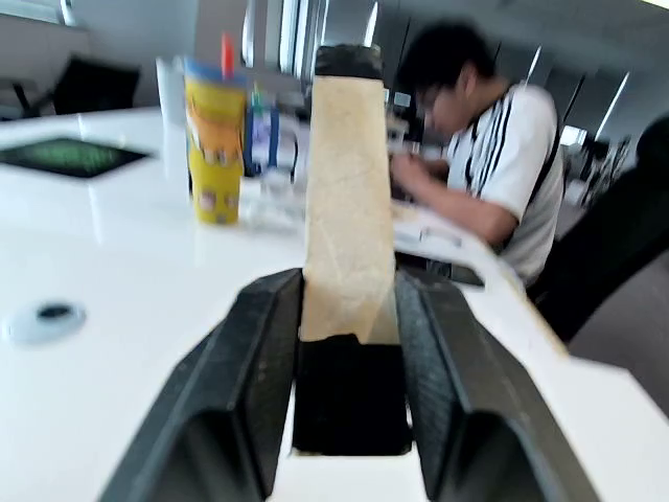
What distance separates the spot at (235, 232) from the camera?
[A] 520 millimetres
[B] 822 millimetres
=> [A]
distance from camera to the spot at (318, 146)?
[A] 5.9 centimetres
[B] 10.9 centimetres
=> [B]
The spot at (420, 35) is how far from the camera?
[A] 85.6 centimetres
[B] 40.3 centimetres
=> [A]
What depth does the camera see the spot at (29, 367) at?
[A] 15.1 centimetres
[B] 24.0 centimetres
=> [B]
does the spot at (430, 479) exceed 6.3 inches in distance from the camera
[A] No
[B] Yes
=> [A]
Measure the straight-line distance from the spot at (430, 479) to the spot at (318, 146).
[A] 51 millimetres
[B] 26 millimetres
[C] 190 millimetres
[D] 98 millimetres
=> [D]
